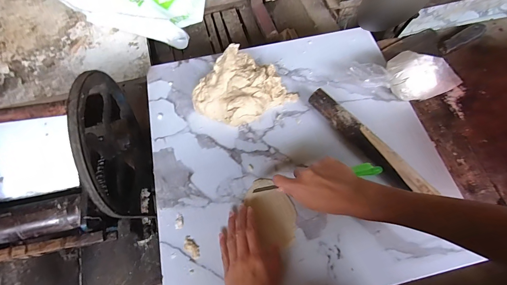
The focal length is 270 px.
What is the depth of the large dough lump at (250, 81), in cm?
51.1
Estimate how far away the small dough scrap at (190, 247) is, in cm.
42.7
